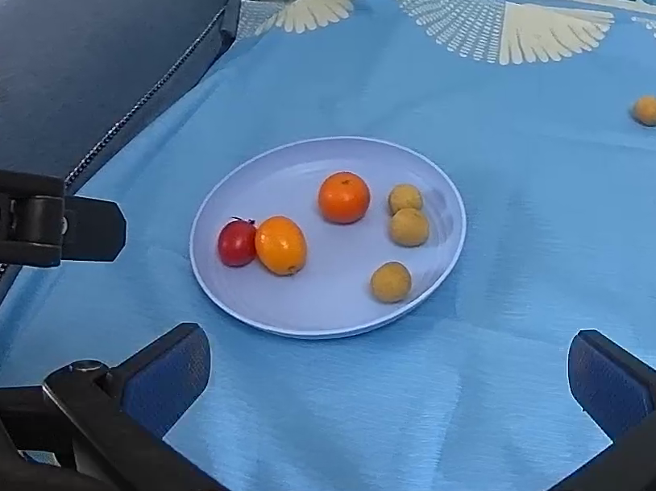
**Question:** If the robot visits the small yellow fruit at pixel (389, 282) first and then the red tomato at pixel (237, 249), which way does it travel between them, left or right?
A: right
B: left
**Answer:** B

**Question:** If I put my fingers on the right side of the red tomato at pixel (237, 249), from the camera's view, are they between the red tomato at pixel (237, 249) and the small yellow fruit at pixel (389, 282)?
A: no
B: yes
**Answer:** B

